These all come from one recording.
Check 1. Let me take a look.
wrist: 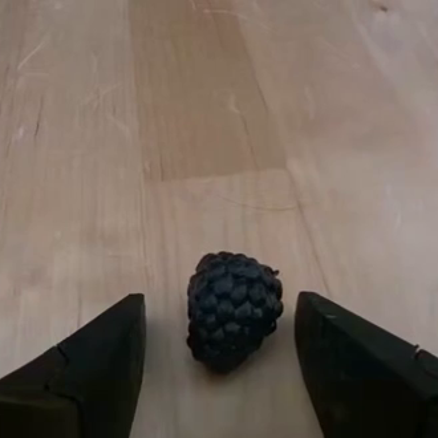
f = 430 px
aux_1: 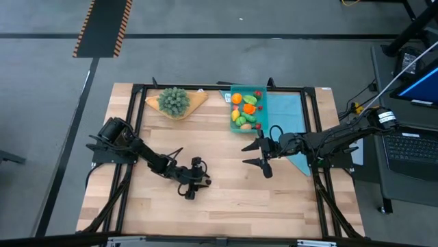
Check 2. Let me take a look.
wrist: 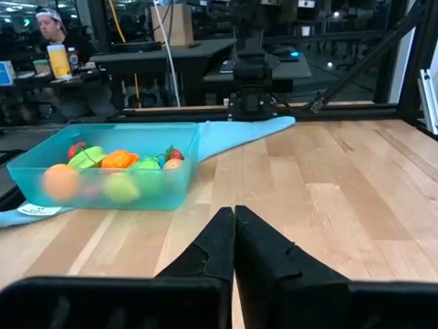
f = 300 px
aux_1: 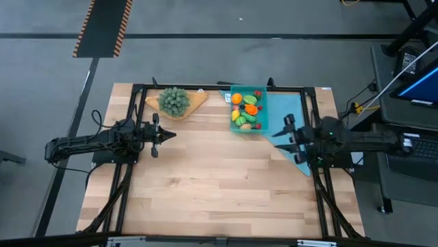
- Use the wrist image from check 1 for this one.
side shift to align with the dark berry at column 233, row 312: 0.1 inches right
